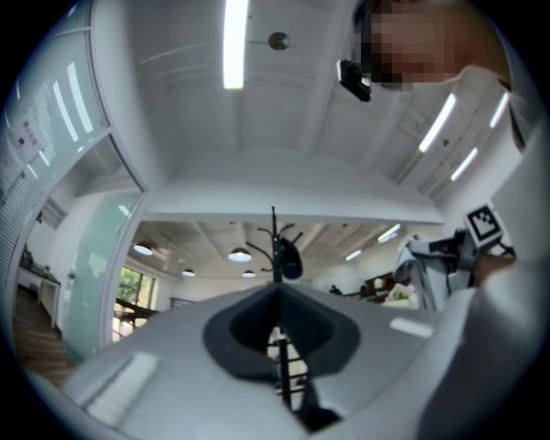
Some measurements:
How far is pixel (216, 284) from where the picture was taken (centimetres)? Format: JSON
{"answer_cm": 572}
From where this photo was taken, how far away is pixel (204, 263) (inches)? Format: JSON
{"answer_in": 239}
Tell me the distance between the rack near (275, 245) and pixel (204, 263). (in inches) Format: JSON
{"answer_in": 268}
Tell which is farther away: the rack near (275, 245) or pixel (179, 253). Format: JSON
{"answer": "pixel (179, 253)"}
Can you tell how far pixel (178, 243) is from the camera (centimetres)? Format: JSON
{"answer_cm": 466}
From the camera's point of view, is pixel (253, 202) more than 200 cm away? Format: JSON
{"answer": false}
